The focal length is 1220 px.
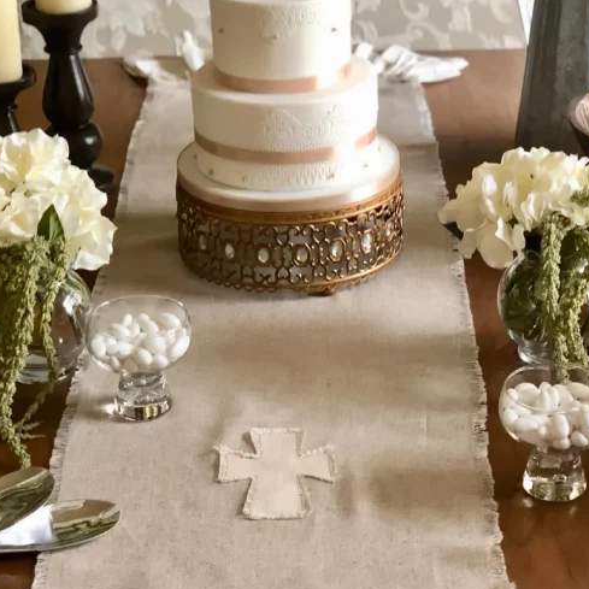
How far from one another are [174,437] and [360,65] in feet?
1.51

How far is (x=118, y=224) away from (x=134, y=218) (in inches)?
0.9

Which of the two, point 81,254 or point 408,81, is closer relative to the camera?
point 81,254

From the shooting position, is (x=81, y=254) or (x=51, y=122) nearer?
(x=81, y=254)

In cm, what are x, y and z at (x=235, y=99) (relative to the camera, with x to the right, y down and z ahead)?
(-6, -19, 119)

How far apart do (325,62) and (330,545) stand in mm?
511

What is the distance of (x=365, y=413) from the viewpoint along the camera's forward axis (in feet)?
3.44

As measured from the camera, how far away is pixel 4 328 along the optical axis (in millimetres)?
1028

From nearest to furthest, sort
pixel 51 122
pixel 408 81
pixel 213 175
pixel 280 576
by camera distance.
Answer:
pixel 280 576, pixel 213 175, pixel 51 122, pixel 408 81

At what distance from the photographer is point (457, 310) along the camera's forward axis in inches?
47.4

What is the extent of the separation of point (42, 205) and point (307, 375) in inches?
11.0

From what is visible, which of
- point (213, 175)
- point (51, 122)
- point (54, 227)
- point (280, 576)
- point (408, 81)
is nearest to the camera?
point (280, 576)

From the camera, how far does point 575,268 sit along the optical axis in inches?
40.8

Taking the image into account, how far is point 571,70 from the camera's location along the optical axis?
1375 mm

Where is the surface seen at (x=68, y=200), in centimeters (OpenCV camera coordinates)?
(-19, -8, 105)

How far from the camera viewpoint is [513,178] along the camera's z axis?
1042mm

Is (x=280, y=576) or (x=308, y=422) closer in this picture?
(x=280, y=576)

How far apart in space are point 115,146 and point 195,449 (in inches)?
27.2

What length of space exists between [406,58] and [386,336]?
770mm

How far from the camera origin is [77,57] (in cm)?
145

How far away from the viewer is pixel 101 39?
208 centimetres

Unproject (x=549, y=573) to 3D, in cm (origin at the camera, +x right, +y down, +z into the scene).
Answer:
(18, 20, 86)

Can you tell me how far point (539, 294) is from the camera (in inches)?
40.4
